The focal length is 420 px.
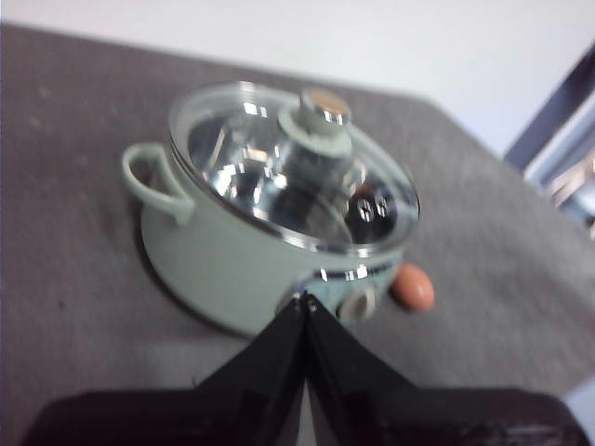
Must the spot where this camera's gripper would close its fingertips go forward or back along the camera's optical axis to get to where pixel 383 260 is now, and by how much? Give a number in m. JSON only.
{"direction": "forward", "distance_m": 0.199}

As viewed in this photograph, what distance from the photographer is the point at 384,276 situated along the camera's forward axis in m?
0.35

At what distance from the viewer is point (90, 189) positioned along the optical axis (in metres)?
0.44

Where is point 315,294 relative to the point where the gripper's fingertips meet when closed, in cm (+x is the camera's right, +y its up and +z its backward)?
(0.9, -2.6, -18.5)

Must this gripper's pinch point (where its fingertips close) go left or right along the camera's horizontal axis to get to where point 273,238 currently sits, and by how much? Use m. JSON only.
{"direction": "left", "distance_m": 0.021}

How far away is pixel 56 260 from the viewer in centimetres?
36.4

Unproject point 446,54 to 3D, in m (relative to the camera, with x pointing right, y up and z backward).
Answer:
(0.377, 0.449, -1.124)

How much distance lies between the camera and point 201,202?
299 mm

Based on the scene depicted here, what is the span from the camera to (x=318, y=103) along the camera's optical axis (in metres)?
0.34

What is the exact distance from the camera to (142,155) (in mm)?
325

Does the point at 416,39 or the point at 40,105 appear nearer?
the point at 40,105

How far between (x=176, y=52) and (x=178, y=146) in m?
0.54

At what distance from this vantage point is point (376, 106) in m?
1.00

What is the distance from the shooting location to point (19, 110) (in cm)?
48.6

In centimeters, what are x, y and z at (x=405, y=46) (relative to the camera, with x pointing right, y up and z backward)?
(25.0, 43.6, -104.6)

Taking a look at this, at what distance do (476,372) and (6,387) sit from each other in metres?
0.43

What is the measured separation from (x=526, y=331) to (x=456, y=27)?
2.716ft

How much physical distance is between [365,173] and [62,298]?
0.31 m

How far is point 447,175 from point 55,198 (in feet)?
2.26

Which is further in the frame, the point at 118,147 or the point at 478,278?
the point at 478,278

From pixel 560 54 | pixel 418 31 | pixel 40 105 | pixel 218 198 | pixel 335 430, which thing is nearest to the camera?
pixel 335 430

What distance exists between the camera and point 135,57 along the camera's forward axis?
0.69 m

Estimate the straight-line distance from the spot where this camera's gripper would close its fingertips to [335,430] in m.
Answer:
0.05

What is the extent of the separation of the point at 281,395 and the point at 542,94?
1.66m

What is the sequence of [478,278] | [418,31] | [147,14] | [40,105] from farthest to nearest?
[418,31] → [147,14] → [478,278] → [40,105]

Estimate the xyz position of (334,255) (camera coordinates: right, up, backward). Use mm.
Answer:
(21, -23, -302)

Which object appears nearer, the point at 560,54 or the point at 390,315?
the point at 390,315
